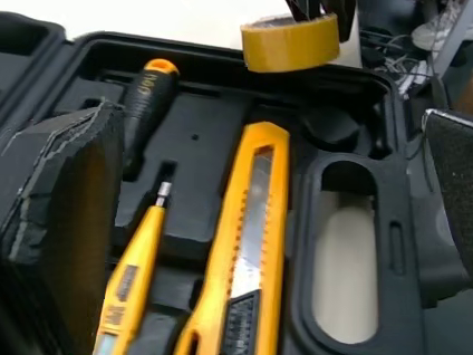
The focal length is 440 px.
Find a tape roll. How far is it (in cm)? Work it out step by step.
Position in the image: (278, 44)
Edges: (243, 47), (338, 40)
Apparent size = sqrt((338 - 243)^2 + (47 - 40)^2) = 95 px
True size: about 4.5 cm
Distance = focal length * true size / apparent size = 440 * 4.5 / 95 = 20.8 cm
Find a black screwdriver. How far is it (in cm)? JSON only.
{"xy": [150, 97], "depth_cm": 23.1}
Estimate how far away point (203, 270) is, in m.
0.186
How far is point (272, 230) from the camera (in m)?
0.189
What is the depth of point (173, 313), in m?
0.170
